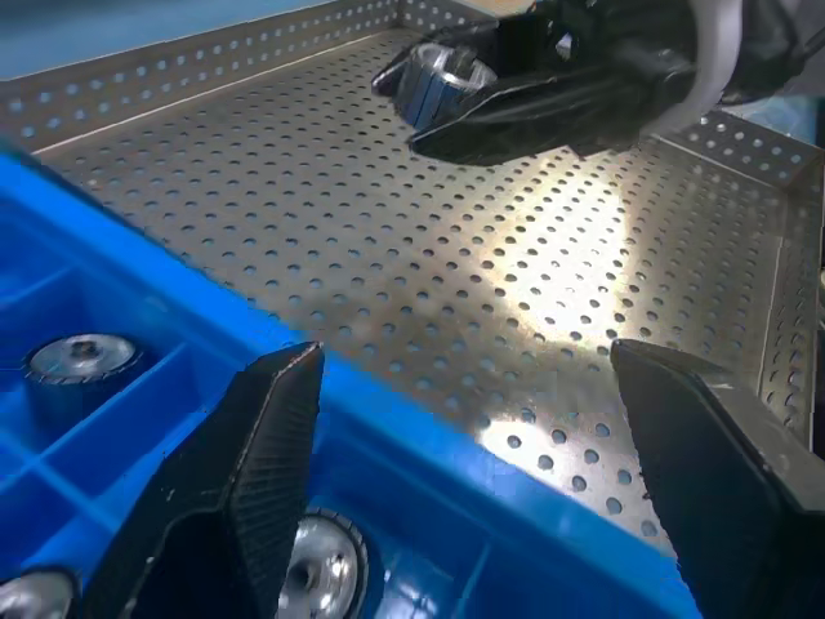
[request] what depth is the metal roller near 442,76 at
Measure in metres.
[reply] 0.166 m
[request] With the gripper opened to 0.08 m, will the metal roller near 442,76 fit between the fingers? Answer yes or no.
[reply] yes
